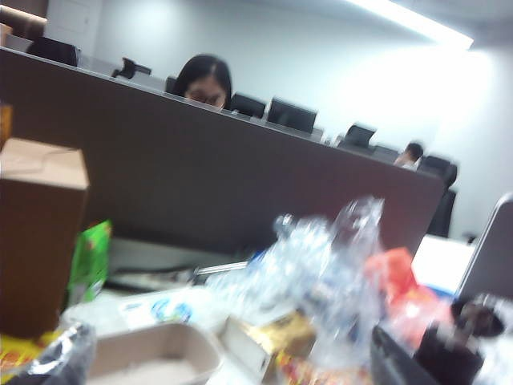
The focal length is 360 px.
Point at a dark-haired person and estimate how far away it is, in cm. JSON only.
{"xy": [204, 80], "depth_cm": 132.4}
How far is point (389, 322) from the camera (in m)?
0.600
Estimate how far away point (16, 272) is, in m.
0.412
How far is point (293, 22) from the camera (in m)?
4.225
